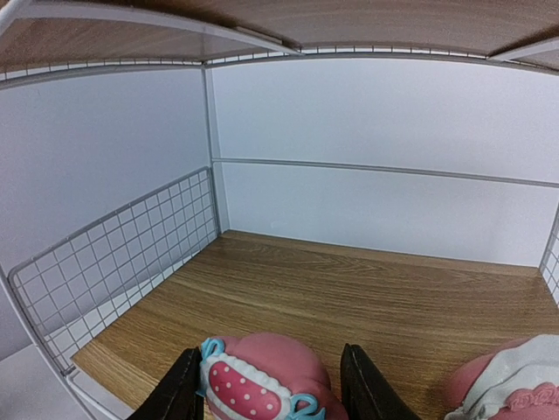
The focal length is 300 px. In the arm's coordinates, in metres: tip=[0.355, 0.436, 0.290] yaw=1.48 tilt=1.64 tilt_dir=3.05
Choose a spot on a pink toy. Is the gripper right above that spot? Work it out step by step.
Pink toy: pixel (265, 375)
Spot straight below the gripper: (271, 363)
Gap right in the picture ≈ -0.001 m
Gap up in the picture ≈ -0.014 m
Picture right, in the arm's axes = (cos(yaw), sin(yaw)) = (cos(1.48), sin(1.48)) = (0.091, 0.996)
Picture up, in the arm's axes = (-sin(yaw), cos(yaw)) = (-0.996, 0.091)
Move = gap right × picture right + gap up × picture up = -0.001 × (0.091, 0.996) + (-0.014) × (-0.996, 0.091) = (0.014, -0.002) m
Target = tip + move = (0.355, 0.436) + (0.014, -0.002) = (0.369, 0.434) m
Length of the move = √(0.014² + (-0.002)²) = 0.014 m
Lined up (within 0.02 m)? 0.014 < 0.02, so yes
